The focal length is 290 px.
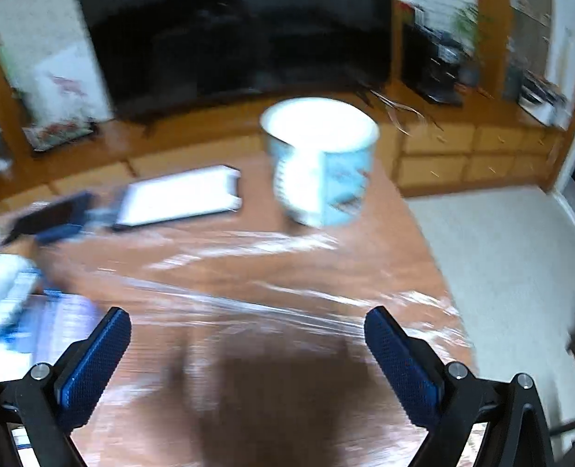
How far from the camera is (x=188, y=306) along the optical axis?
193 millimetres

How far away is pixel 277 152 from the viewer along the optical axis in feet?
0.672

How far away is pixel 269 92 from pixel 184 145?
1.392ft

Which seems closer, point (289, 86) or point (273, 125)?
point (273, 125)

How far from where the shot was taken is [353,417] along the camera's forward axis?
14.0 centimetres

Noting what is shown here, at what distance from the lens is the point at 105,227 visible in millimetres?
250

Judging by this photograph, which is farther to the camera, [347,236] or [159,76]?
[159,76]

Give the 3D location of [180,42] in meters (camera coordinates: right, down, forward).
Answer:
(-0.378, -0.726, 0.850)

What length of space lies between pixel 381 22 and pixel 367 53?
0.513 ft

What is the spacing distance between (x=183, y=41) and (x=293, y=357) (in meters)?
1.121

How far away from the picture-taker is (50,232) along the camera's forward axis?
234mm

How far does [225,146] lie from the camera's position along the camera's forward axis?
1.035m

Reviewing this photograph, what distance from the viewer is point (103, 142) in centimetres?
107.1

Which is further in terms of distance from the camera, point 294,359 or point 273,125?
point 273,125

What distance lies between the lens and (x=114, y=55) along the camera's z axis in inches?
31.65

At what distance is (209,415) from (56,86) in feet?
5.837

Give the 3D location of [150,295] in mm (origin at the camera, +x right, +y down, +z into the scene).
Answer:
(-105, 48, 200)
